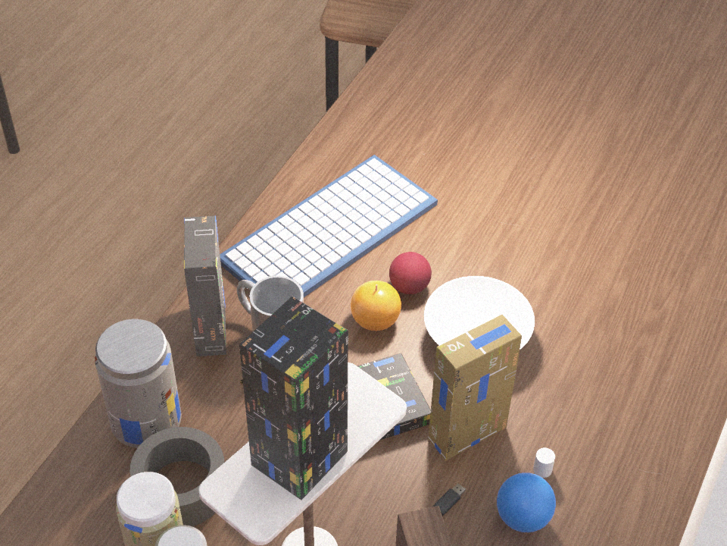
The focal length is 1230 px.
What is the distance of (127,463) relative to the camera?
1.46m

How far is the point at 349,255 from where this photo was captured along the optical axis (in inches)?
65.94

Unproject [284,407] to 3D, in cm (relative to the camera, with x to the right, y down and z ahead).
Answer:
(-7.0, 11.9, 108.6)

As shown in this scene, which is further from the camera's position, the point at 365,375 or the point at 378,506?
the point at 378,506

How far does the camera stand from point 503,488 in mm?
1385

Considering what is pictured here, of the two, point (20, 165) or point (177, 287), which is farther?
point (20, 165)

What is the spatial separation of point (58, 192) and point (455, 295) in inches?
59.28

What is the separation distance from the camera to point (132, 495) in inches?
49.77

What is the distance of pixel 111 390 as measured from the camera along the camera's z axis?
4.576 feet

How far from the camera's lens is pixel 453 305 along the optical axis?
1618mm

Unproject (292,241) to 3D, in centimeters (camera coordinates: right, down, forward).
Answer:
(-9.7, -4.3, 168.8)

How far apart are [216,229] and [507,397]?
40.7 cm

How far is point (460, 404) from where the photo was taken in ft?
4.59

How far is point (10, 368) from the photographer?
2511 millimetres

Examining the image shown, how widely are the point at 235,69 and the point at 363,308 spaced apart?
68.21 inches

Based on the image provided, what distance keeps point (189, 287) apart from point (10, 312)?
1262 mm

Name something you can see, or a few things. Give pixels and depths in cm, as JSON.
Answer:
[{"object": "ball", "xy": [525, 502], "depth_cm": 136.3}, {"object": "box", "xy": [296, 396], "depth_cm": 105.8}]
